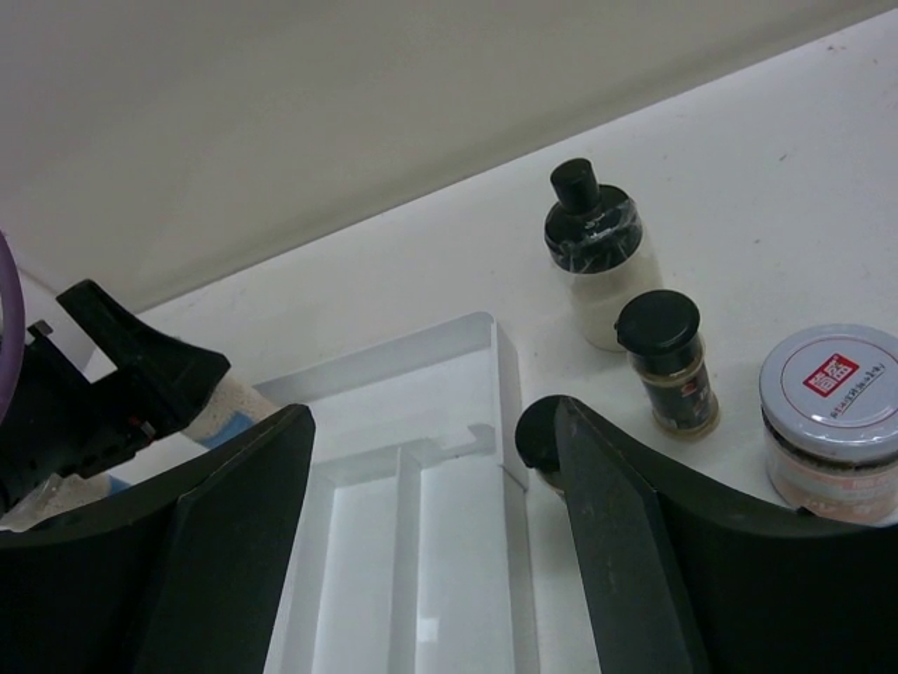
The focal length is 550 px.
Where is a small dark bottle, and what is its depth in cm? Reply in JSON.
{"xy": [671, 362], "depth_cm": 27.7}
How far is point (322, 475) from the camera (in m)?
0.434
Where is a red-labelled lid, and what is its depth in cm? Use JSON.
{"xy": [829, 421], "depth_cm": 22.3}
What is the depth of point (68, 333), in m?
0.872
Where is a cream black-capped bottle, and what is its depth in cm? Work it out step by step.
Location: (597, 274)
Edge pixels: (558, 269), (647, 233)
Size in pixels = sqrt((647 - 558)**2 + (269 - 233)**2) = 96 px
Real size ~ 5.7 cm
Distance = focal length * real size / size in pixels = 550 * 5.7 / 96 = 32.7 cm
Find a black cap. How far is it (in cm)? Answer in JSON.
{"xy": [538, 437], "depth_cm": 27.0}
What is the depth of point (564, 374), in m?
0.412
